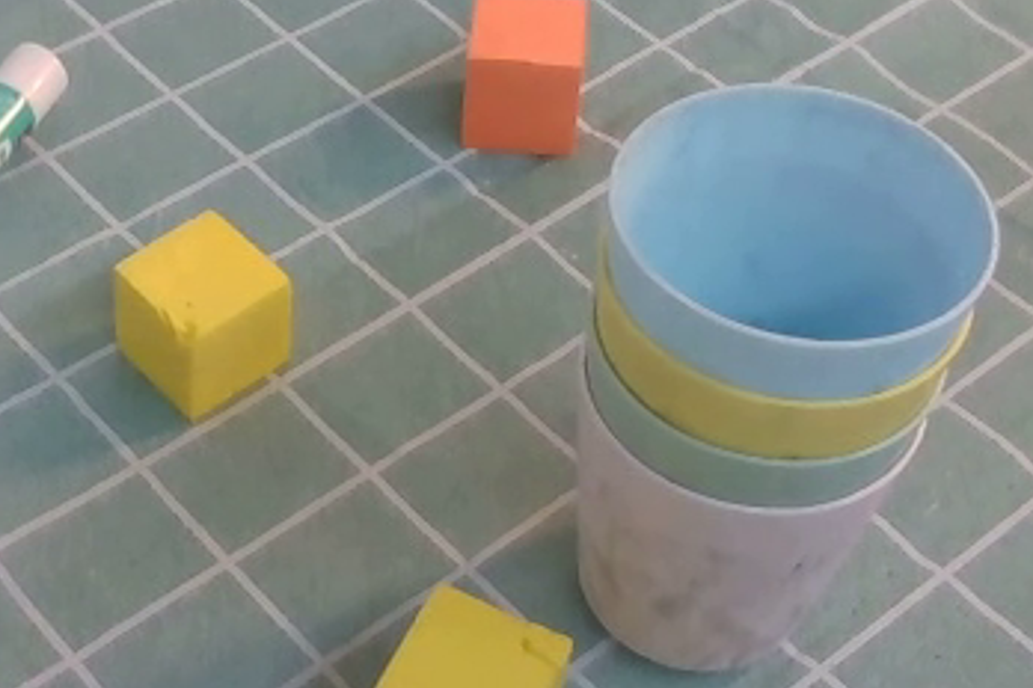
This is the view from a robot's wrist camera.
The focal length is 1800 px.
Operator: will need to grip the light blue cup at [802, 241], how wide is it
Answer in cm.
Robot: 7.3 cm
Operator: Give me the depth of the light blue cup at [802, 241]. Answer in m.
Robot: 0.392 m
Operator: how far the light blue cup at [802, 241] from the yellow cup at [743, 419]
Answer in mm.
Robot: 57 mm
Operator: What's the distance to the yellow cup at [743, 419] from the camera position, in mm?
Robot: 355 mm
